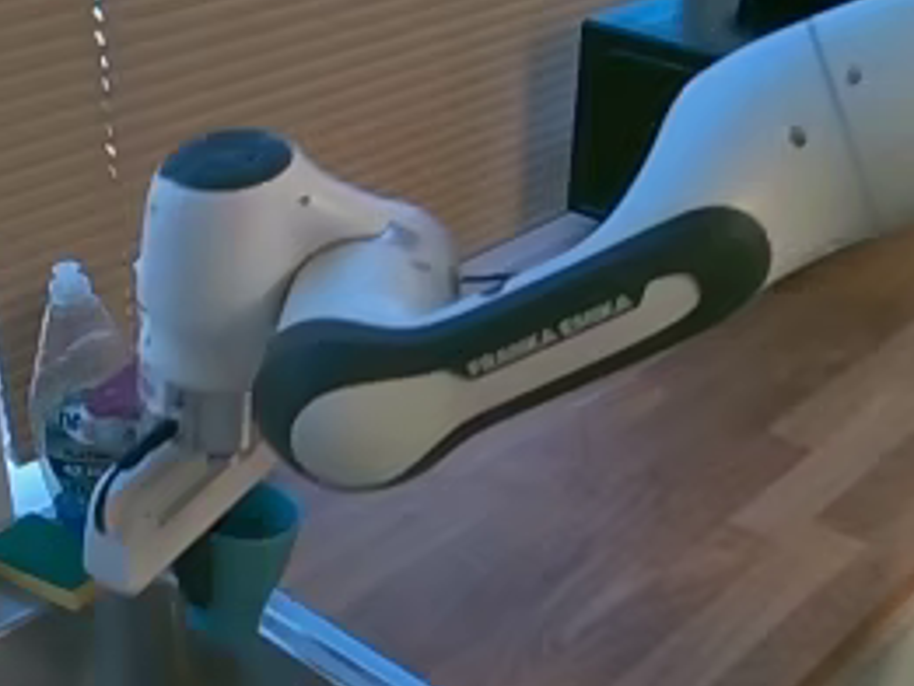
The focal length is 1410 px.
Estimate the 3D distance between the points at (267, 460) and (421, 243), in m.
0.219
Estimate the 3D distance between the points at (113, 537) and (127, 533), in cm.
1.2
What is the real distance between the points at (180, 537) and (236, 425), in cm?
9.1
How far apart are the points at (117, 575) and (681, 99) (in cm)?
41.0
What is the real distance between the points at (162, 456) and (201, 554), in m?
0.117
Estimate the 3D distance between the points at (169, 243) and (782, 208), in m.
0.308
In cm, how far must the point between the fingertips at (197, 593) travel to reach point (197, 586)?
2.8
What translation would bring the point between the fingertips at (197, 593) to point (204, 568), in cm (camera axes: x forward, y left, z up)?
-3.7, -0.8, 2.1
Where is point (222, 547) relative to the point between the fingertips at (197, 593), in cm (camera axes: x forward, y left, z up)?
-2.7, -1.9, 3.4
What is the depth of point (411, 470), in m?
0.714
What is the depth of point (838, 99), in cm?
64.3
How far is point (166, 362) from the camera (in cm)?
79.8
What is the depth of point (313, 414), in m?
0.691
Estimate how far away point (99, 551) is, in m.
0.827
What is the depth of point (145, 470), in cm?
81.5
